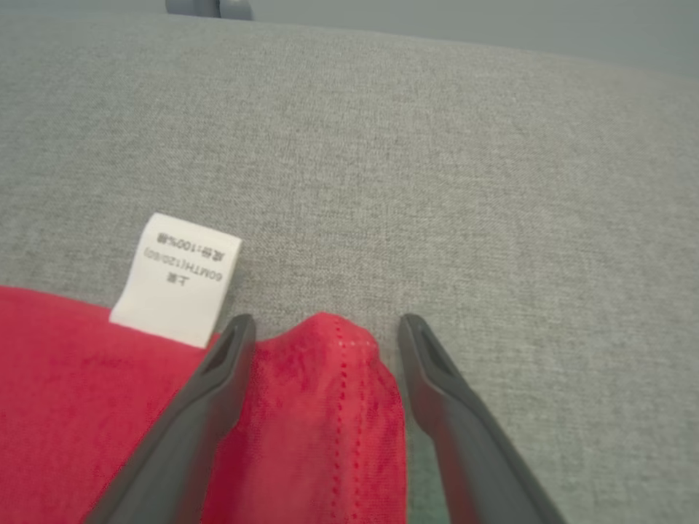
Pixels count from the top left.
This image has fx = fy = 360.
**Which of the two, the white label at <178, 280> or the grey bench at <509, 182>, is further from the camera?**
grey bench

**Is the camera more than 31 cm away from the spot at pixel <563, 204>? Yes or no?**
no

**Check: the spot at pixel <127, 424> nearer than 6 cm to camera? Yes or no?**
no

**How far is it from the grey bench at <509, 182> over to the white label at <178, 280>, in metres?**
0.120

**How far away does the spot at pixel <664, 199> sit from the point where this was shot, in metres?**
0.149

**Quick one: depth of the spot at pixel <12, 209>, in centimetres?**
10.3

